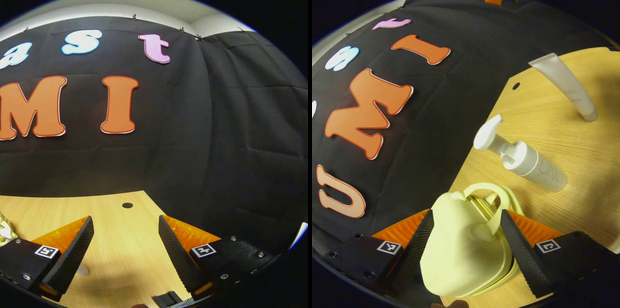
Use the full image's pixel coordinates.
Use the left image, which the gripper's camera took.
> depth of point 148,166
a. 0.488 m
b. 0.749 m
b.
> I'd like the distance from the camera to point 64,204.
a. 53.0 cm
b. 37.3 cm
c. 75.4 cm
a.
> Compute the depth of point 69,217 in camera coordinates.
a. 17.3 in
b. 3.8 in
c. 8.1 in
a.
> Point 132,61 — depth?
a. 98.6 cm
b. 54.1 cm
b.
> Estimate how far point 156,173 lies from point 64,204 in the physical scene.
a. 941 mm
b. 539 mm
b.
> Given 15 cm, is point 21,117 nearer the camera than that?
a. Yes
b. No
b.
